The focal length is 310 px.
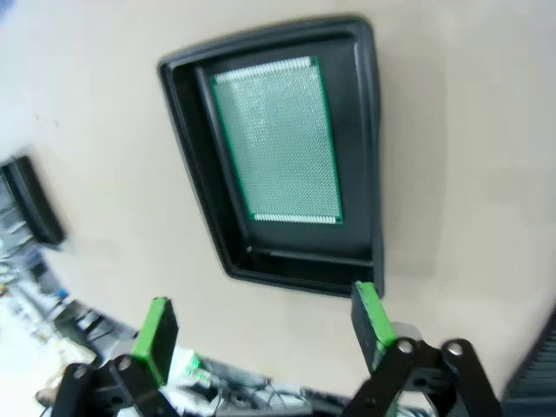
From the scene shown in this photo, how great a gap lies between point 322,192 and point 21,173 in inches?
18.25

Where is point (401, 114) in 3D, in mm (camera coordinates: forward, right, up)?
(171, 72, 61)

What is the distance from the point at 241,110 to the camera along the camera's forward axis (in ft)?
0.688

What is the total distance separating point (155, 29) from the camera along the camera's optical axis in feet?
0.643

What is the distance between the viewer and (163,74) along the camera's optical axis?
0.181 metres

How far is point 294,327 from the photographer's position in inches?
12.93

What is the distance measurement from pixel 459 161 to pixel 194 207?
22.4 centimetres

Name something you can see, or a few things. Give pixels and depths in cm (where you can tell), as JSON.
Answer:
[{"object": "board", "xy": [279, 139], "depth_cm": 21.2}, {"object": "tray walls", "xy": [369, 166]}]

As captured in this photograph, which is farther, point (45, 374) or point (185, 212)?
point (45, 374)

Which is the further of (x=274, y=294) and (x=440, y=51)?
(x=274, y=294)

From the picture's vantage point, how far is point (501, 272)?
0.641 feet

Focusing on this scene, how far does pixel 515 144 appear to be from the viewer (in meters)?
0.148

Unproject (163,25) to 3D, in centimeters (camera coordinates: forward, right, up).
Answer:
(19.2, -8.7, 14.2)

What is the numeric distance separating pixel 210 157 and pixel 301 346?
0.240 meters

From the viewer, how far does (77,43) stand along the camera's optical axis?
9.00 inches

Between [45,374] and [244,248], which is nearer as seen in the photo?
[244,248]

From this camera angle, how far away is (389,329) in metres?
0.104

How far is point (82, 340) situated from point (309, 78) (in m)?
3.014
